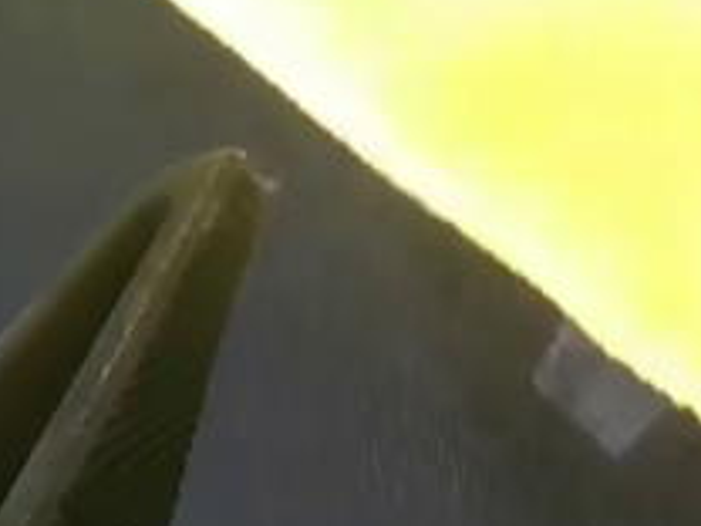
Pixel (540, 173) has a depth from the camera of 0.141 m.
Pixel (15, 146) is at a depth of 0.196 m.
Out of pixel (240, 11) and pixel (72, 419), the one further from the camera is pixel (240, 11).
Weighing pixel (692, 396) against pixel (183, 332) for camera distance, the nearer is pixel (183, 332).
